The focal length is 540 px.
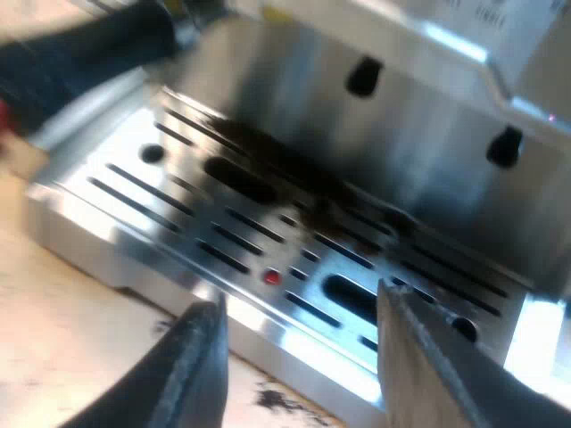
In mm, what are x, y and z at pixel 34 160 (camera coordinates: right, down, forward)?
(-177, -44, 376)

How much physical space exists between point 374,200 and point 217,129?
0.399 feet

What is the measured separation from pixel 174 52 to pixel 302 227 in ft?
0.427

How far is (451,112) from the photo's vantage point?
1.006 ft

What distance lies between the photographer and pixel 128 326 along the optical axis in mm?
350

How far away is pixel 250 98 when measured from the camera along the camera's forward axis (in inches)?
14.61

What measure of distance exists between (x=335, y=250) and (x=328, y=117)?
3.35 inches

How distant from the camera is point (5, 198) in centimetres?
39.4

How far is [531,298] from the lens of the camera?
343 millimetres

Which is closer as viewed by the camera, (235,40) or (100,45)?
(100,45)

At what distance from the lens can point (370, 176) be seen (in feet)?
1.191

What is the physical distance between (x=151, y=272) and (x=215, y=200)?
6.2 centimetres

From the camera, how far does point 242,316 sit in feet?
1.010

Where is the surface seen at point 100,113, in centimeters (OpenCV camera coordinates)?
(-13.6, -7.8, 38.7)

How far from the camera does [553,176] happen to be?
29.9 cm

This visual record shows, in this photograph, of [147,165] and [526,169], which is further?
[147,165]
